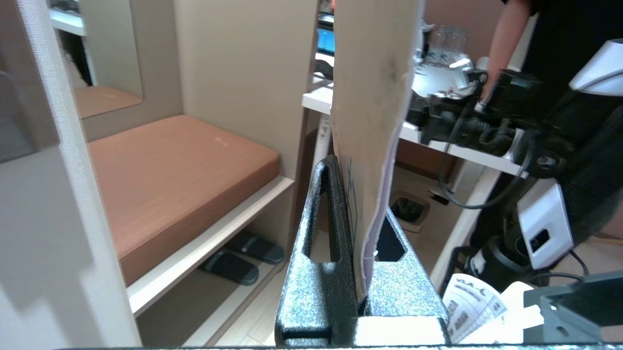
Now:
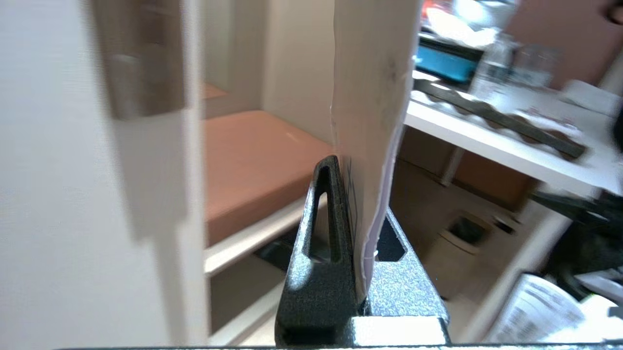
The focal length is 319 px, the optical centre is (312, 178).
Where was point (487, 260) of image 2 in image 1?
[429, 233]
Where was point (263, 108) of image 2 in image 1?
[186, 112]
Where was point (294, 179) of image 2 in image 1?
[229, 187]
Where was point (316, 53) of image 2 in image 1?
[235, 50]
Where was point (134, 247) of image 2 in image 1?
[19, 316]
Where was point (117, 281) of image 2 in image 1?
out of view
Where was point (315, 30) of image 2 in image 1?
[229, 26]
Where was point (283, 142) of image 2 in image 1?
[211, 148]
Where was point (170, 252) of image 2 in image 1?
[77, 306]
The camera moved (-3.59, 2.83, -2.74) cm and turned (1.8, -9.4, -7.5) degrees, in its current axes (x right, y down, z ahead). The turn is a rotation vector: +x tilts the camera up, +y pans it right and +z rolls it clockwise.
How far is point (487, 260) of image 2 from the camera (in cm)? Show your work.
Match in image 1: (429, 233)
Lens distortion: small
Corrected for the turn = (429, 233) rotated by (-1.8, 9.4, 7.5) degrees = (484, 268)
Parallax in y = 268 - 260 = 8 px, too small to triangulate
Depth ~ 146.7 cm
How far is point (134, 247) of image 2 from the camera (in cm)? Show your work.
Match in image 1: (19, 316)
Lens distortion: small
Corrected for the turn = (19, 316) rotated by (-1.8, 9.4, 7.5) degrees = (87, 278)
Parallax in x = 87 - 134 = -47 px
Pixels from centre = 87 - 312 = -225 px
Depth = (focal length * move right - pixels from centre * move ahead) / parallax = (319 * (-3.59) - (-225) * (-2.74)) / (-47) = (-1145.21 - 616.5) / (-47) = -1761.71 / (-47) = 37.5 cm
